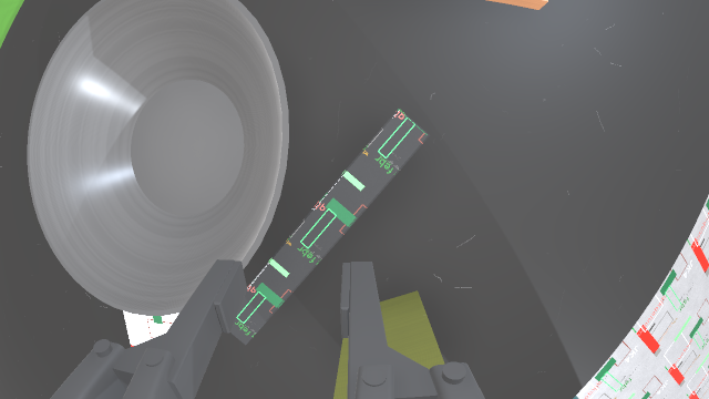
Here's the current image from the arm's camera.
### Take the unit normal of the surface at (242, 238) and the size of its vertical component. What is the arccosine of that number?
Approximately 60 degrees.

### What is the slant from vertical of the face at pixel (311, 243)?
Approximately 90 degrees.

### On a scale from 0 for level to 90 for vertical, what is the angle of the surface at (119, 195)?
Approximately 50 degrees.

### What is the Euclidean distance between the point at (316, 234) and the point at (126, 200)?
Approximately 14.8 cm.

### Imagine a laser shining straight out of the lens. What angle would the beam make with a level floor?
Approximately 84 degrees.

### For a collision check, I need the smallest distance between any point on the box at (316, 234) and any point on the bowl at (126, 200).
Approximately 1.1 cm.

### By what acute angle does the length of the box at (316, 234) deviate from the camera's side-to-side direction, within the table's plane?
Approximately 49 degrees.

